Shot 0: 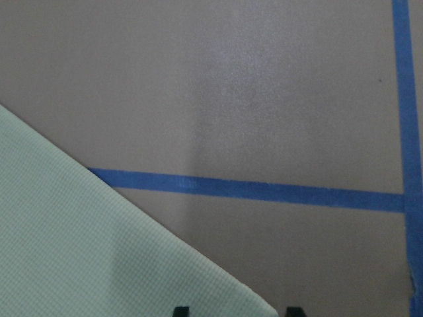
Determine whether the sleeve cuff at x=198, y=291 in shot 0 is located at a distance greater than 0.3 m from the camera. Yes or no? no
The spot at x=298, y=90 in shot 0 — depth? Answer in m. 0.182 m
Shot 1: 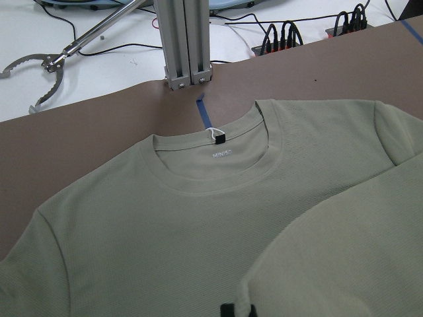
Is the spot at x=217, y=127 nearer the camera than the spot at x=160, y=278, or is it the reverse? the spot at x=160, y=278
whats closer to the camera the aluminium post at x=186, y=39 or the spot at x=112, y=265 the spot at x=112, y=265
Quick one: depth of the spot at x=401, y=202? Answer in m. 0.373 m
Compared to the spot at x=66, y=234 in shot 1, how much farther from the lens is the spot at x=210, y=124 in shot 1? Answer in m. 0.078 m
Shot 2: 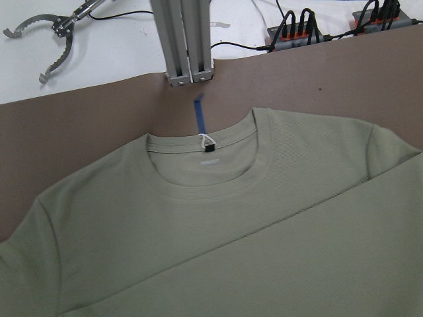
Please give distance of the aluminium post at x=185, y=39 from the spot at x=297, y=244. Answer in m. 0.308 m
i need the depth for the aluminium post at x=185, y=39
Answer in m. 0.403 m
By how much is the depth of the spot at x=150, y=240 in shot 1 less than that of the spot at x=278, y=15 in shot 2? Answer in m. 0.256 m
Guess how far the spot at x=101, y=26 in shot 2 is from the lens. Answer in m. 0.605 m
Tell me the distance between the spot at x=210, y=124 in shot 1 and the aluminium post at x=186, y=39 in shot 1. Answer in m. 0.117 m
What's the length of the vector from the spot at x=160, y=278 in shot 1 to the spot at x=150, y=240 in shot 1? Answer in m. 0.045 m
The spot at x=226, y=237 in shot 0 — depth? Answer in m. 0.162 m
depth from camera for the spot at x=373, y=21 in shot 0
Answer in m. 0.191 m
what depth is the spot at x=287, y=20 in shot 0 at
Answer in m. 0.196 m
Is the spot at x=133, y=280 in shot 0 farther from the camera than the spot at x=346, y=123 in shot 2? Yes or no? no
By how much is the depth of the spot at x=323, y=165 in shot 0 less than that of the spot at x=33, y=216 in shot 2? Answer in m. 0.248 m
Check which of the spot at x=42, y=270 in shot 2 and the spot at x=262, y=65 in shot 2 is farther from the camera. the spot at x=262, y=65 in shot 2
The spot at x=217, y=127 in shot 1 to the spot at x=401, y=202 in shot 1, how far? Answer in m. 0.253 m
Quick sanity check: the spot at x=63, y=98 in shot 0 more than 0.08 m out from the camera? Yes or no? yes
